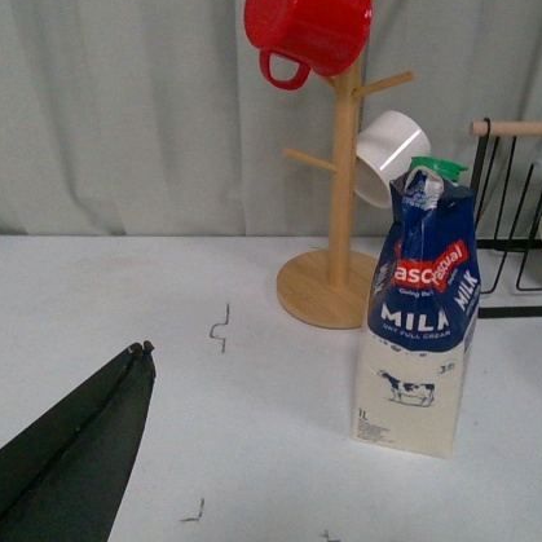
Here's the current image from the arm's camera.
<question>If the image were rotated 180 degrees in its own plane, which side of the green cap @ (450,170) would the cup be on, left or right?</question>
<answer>right</answer>
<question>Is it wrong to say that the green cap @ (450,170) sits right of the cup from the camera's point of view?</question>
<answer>no</answer>
